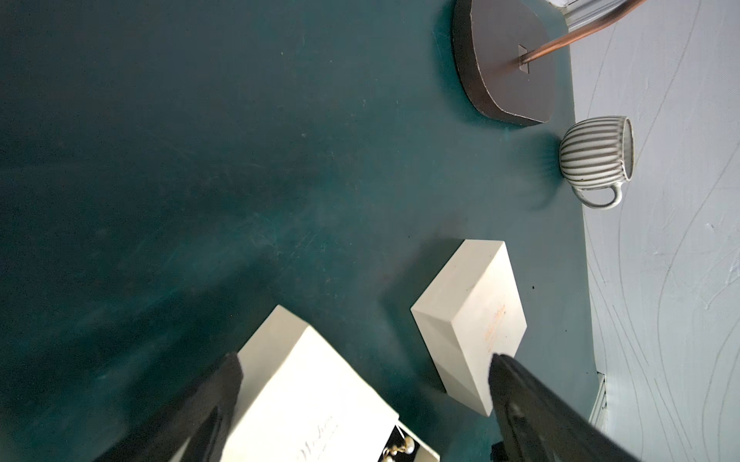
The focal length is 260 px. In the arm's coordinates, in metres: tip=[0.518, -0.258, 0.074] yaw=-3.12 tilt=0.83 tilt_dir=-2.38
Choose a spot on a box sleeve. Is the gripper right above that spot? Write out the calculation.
Box sleeve: at (305, 384)
Going straight down, the gripper lands at: (336, 352)
Gap right in the image ≈ -0.014 m
Gap up in the image ≈ -0.009 m
Image right, in the arm's axes = (cos(yaw), sin(yaw)) = (cos(-3.12), sin(-3.12)) = (-1.000, -0.022)
Image up, in the arm's axes = (-sin(yaw), cos(yaw)) = (0.022, -1.000)
Move = gap right × image right + gap up × image up = -0.014 × (-1.000, -0.022) + (-0.009) × (0.022, -1.000) = (0.014, 0.009) m
Goal = tip + move = (0.518, -0.258) + (0.014, 0.009) = (0.532, -0.249) m
Length of the move = √(0.014² + 0.009²) = 0.017 m
Lined up (within 0.02 m)? 0.017 < 0.02, so yes
